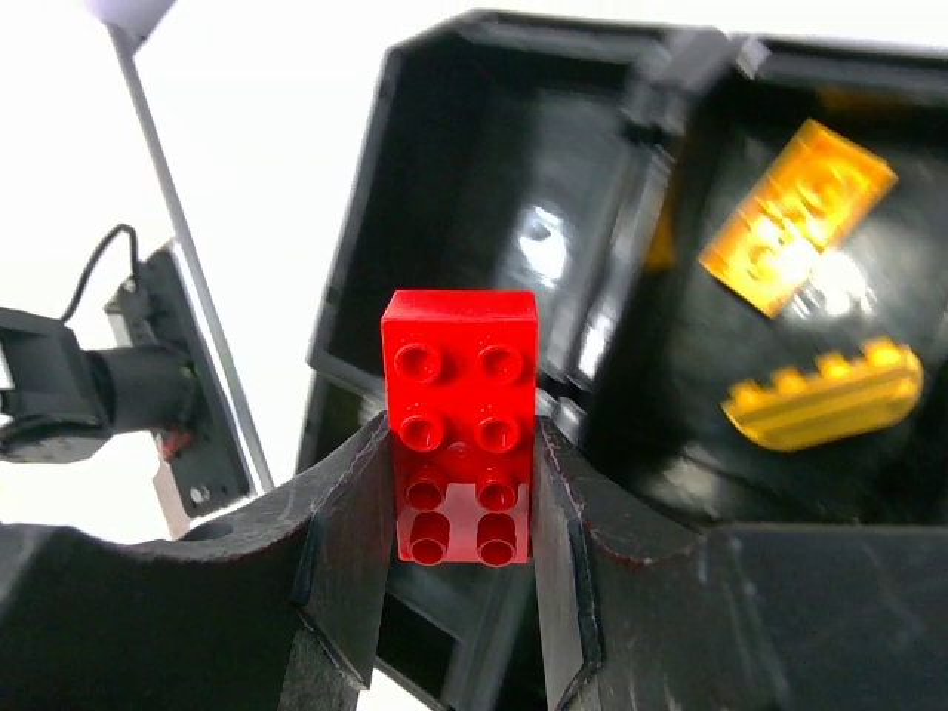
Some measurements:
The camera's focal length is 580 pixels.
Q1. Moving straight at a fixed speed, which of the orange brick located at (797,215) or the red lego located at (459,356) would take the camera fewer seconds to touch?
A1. the red lego

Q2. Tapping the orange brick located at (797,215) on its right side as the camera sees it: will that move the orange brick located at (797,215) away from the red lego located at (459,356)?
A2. no

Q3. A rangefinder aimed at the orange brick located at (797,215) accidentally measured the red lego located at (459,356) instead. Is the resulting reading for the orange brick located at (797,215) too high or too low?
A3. too low

